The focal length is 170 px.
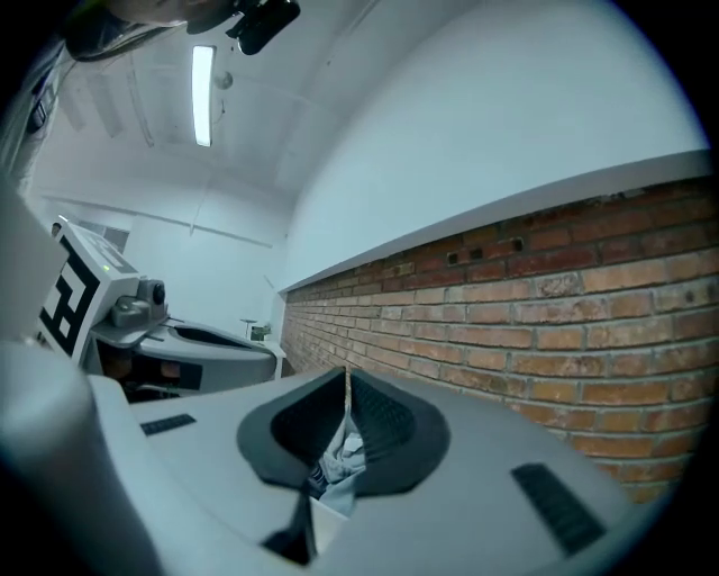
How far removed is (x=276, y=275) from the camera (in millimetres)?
2457

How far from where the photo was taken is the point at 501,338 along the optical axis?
1.089 feet

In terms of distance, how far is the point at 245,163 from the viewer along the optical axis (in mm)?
1955

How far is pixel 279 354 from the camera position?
1.43 metres

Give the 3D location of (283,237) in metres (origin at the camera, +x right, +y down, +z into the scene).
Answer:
(-1.076, -0.796, 2.546)

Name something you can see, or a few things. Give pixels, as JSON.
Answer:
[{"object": "denim", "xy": [337, 465]}]

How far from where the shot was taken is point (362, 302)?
0.86 m

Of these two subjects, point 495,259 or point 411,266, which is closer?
point 495,259

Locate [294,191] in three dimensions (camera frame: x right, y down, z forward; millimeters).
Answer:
(-950, -1625, 2572)

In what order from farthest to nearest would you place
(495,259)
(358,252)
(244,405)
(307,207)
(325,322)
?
(307,207), (325,322), (358,252), (495,259), (244,405)

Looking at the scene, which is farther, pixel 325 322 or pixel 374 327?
pixel 325 322

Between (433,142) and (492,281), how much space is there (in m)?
0.48

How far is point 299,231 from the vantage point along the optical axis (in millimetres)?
1844

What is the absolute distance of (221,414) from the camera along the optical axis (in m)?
0.05

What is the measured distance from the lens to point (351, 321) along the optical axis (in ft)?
2.98

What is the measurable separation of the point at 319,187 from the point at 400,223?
1364 mm

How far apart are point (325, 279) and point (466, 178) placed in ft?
3.67

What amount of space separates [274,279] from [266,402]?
2.62 metres
